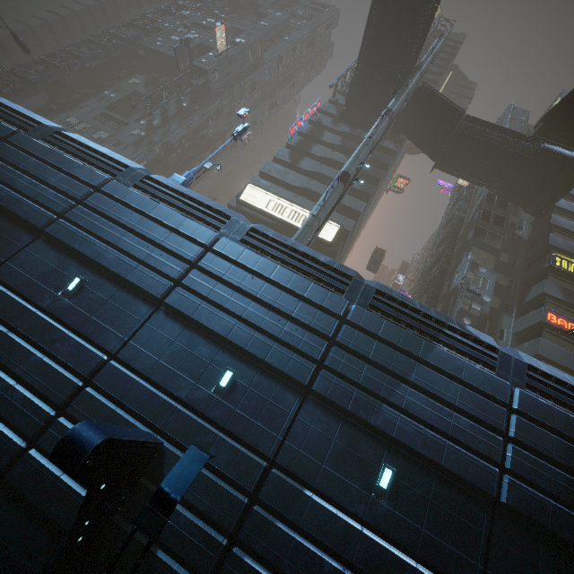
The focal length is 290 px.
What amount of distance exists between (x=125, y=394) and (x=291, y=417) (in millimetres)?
5078

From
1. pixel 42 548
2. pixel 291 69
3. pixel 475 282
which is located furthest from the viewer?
pixel 291 69

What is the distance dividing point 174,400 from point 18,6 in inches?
3278

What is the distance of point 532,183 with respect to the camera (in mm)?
27922

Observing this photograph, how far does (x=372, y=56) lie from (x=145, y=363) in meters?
35.2

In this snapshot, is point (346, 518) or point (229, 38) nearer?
point (346, 518)

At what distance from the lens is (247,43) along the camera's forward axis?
149 ft

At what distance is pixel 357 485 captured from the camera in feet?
26.6

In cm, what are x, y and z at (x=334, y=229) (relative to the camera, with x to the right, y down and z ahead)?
(452, -545, 2702)

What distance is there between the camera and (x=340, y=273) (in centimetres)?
1196

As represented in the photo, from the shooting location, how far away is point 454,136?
28.3 metres

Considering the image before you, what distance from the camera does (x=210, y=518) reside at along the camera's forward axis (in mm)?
7355

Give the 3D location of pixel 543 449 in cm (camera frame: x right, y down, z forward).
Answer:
(783, 496, 874)

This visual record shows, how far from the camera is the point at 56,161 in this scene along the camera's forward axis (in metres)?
13.2

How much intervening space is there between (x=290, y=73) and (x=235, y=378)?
6912 centimetres

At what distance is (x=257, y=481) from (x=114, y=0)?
87322 millimetres

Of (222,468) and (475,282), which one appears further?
(475,282)

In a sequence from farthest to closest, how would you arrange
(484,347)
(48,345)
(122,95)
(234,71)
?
(234,71), (122,95), (484,347), (48,345)

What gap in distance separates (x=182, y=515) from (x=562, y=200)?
41086 mm

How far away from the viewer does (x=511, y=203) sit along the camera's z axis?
30250mm

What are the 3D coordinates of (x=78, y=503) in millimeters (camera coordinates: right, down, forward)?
(-5285, 5489, 7273)

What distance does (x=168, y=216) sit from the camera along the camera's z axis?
12.1 metres

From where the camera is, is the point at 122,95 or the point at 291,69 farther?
the point at 291,69
